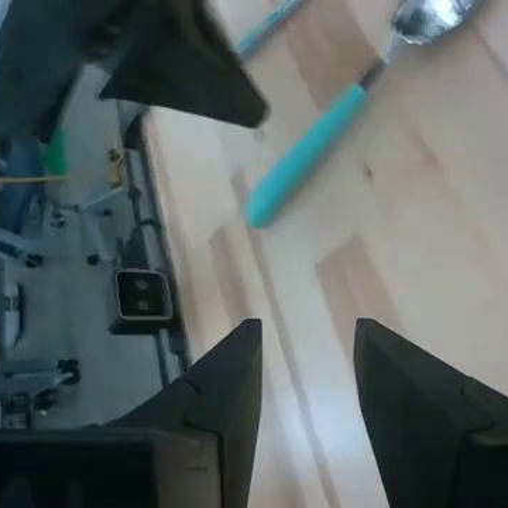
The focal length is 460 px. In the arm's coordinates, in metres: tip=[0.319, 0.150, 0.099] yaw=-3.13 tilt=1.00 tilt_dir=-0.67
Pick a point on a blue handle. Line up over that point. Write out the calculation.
Blue handle: at (288, 174)
Spot straight below the gripper: (505, 341)
Error right in the picture ≈ -0.106 m
Error up in the picture ≈ 0.096 m
Picture right, in the arm's axes = (cos(yaw), sin(yaw)) = (cos(-3.13), sin(-3.13)) = (-1.000, -0.012)
Picture up, in the arm's axes = (-sin(yaw), cos(yaw)) = (0.012, -1.000)
Move = error right × picture right + error up × picture up = -0.106 × (-1.000, -0.012) + 0.096 × (0.012, -1.000) = (0.107, -0.095) m
Goal = tip + move = (0.319, 0.150) + (0.107, -0.095) = (0.426, 0.055) m
Distance to move = √(0.107² + (-0.095)²) = 0.143 m
Lined up to begin with (within 0.02 m)? 0.143 ≥ 0.02, so no
